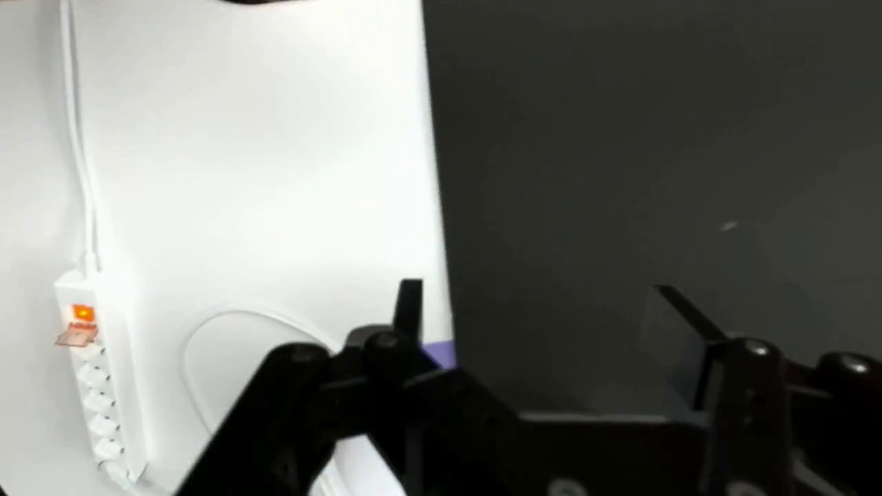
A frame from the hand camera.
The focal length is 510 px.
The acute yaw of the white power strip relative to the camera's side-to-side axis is 81°.
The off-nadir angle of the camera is 25°.
